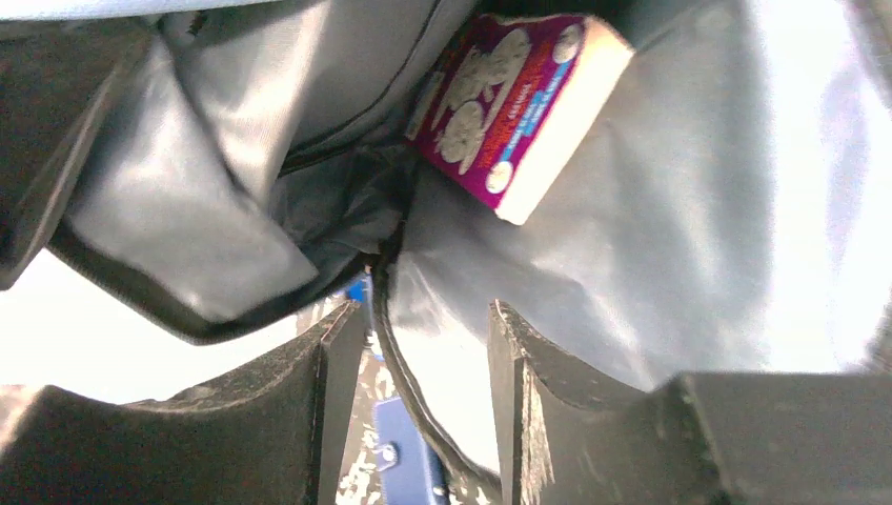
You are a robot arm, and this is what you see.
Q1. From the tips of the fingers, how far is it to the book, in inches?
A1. 8.9 in.

